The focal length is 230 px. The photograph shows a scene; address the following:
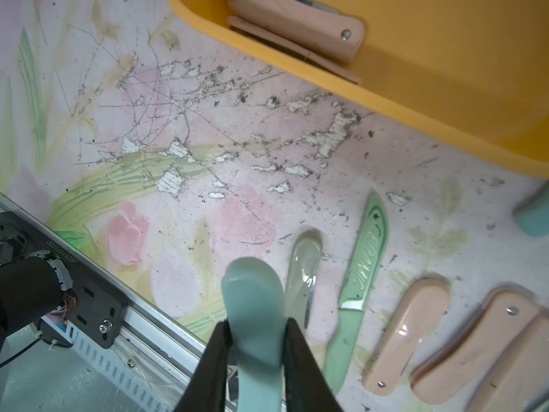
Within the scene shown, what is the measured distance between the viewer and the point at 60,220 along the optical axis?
9.63 inches

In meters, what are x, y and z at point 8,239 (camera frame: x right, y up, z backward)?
(-0.322, -0.038, -0.248)

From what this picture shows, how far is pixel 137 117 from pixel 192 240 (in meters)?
0.118

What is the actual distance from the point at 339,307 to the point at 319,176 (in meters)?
0.098

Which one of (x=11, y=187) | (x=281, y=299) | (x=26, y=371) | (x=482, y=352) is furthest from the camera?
(x=26, y=371)

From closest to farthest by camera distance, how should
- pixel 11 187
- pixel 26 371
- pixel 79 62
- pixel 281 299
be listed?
pixel 281 299 < pixel 79 62 < pixel 11 187 < pixel 26 371

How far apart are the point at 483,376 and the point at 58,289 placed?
1.274 ft

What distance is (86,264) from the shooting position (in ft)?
0.814

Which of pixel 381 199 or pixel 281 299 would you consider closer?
pixel 281 299

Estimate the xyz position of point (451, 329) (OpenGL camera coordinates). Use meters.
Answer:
(0.127, -0.084, -0.183)

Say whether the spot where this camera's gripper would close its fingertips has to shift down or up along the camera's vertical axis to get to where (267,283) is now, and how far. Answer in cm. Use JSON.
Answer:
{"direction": "up", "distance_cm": 2.3}

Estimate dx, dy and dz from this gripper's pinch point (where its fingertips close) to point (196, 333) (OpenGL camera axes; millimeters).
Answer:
(-73, -74, -138)

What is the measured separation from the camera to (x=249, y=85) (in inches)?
6.96

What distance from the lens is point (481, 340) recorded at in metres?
0.171

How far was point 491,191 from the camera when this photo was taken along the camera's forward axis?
161mm

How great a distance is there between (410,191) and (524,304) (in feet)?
0.307

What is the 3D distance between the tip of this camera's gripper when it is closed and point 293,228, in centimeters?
10.4

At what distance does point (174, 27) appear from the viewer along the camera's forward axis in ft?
0.585

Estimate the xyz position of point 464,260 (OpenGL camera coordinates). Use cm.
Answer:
(12.8, -3.5, -17.2)

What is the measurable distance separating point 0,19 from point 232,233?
1.054ft

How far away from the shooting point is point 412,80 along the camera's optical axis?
0.154 metres

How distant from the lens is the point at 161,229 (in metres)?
0.219

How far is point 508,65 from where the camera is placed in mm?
145

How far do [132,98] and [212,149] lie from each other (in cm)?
8.9

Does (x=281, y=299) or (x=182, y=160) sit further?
(x=182, y=160)

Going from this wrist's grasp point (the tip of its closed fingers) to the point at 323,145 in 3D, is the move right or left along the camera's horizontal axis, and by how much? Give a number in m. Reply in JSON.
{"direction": "right", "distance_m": 0.044}
